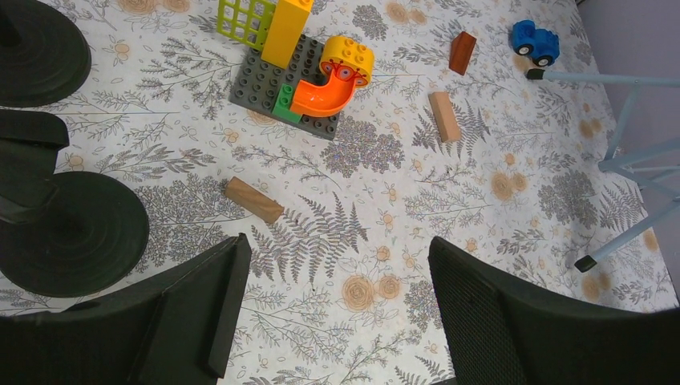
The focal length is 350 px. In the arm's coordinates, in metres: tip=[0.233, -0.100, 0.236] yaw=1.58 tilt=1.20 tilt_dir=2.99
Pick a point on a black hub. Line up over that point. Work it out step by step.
Black hub: pixel (46, 59)
Where the gripper would land: (252, 275)
Gap right in the image: about -0.206 m
Gap up in the image: about 0.188 m
Image right, in the arm's axes = (cos(yaw), sin(yaw)) = (cos(1.58), sin(1.58)) = (-0.009, 1.000)
Image up, in the arm's axes = (-sin(yaw), cos(yaw)) = (-1.000, -0.009)
Move = gap right * image right + gap up * image up = -0.206 * (-0.009, 1.000) + 0.188 * (-1.000, -0.009) = (-0.186, -0.208) m
New position = tip + move = (0.233, -0.100) + (-0.186, -0.208) = (0.047, -0.308) m
Length of the move = sqrt((-0.186)^2 + (-0.208)^2) = 0.279 m
Already lined up (within 0.02 m)? 0.279 >= 0.02, so no
